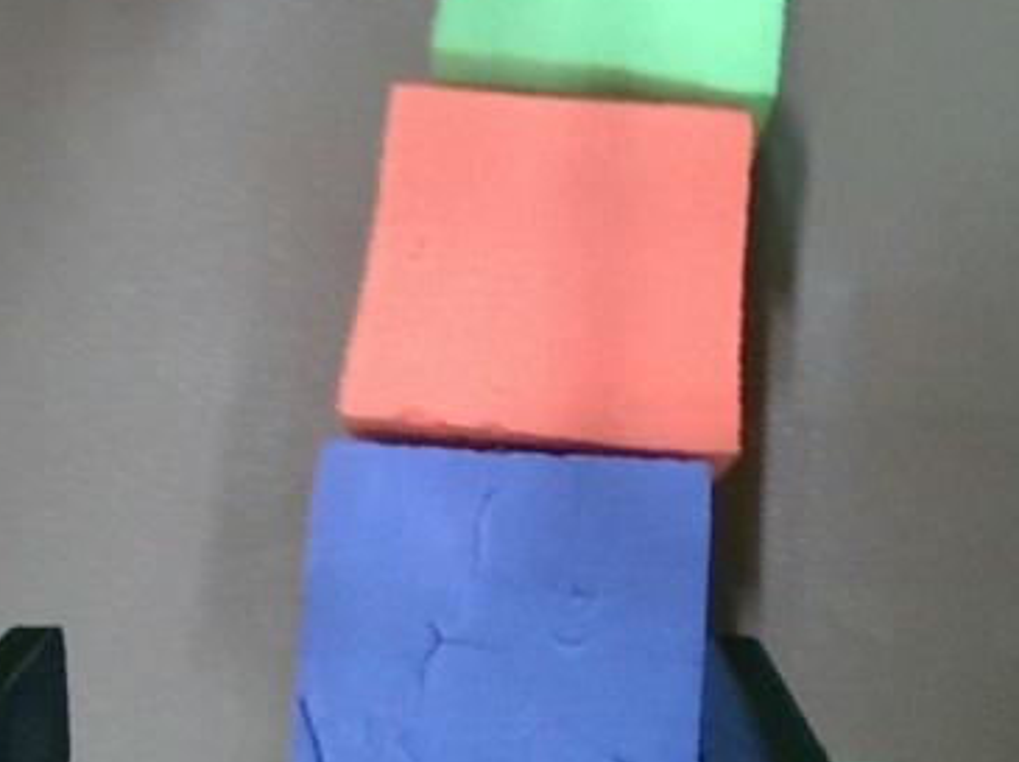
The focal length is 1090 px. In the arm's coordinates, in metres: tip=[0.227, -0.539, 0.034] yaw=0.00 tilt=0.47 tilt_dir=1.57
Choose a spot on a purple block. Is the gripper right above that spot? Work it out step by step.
Purple block: pixel (503, 693)
Going straight down, the gripper lands at: (387, 692)
Gap right in the image ~ 0.017 m
Gap up in the image ~ 0.000 m
Image right, in the arm's axes = (cos(yaw), sin(yaw)) = (cos(0.00), sin(0.00)) = (1.000, 0.000)
Image up, in the arm's axes = (-sin(yaw), cos(yaw)) = (0.000, 1.000)
Move = gap right * image right + gap up * image up = 0.017 * (1.000, 0.000) + 0.000 * (0.000, 1.000) = (0.017, 0.000) m
Target = tip + move = (0.227, -0.539) + (0.017, 0.000) = (0.244, -0.539) m
Distance to move = sqrt(0.017**2 + 0.000**2) = 0.017 m
Lined up (within 0.02 m)? 0.017 < 0.02, so yes
